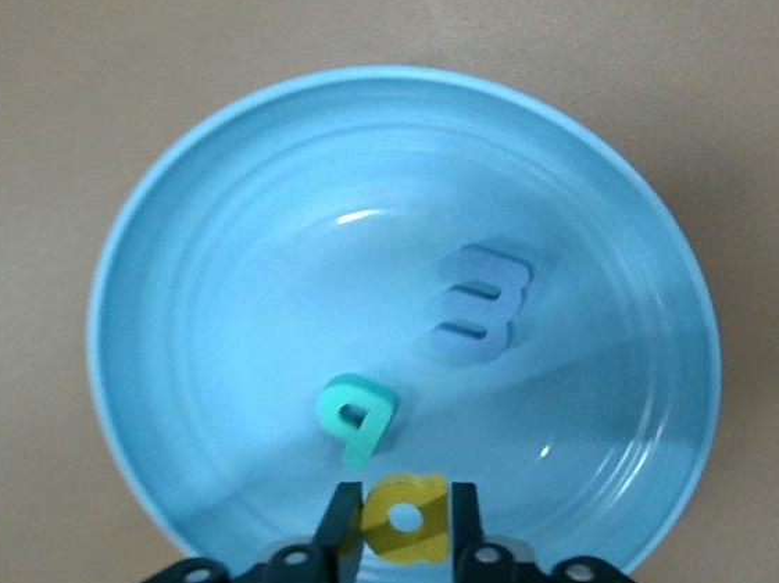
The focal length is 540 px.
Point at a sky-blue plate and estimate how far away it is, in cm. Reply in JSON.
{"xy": [199, 249], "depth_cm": 17.3}
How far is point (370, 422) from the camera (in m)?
0.185
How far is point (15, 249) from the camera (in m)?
0.189
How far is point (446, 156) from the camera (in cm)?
16.1
